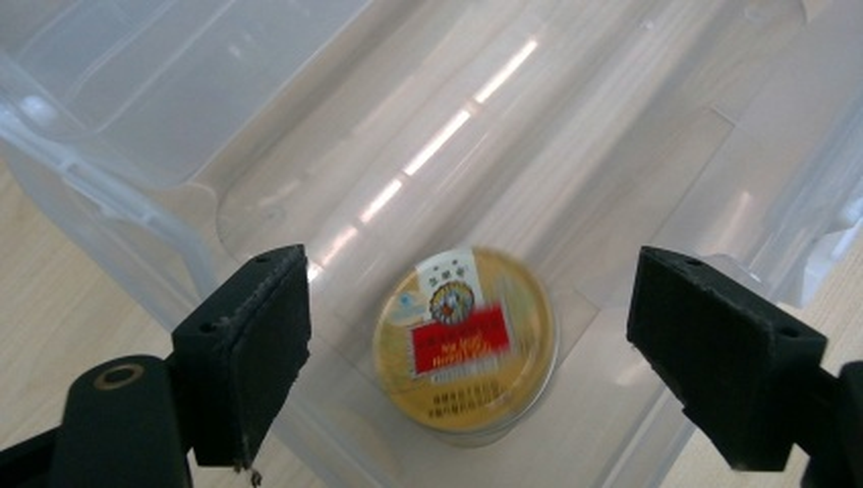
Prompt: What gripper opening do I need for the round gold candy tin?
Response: 7.7 centimetres

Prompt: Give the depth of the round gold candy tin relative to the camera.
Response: 17.9 centimetres

